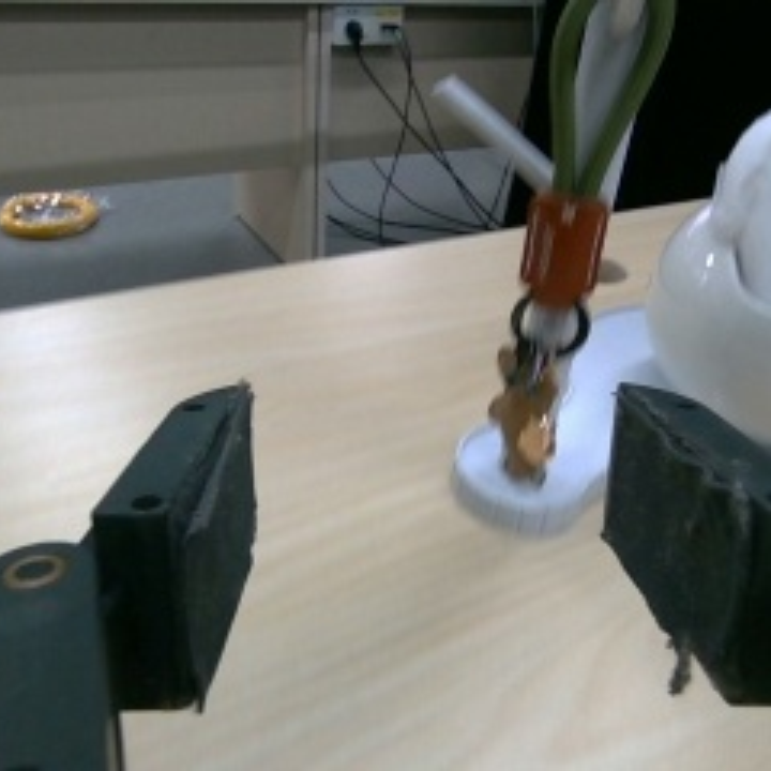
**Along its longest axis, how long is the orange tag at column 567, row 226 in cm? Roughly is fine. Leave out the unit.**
4

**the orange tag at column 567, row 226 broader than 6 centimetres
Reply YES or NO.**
NO.

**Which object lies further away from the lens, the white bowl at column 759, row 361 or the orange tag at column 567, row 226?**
white bowl

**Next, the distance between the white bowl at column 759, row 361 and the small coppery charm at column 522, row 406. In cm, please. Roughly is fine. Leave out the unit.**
10

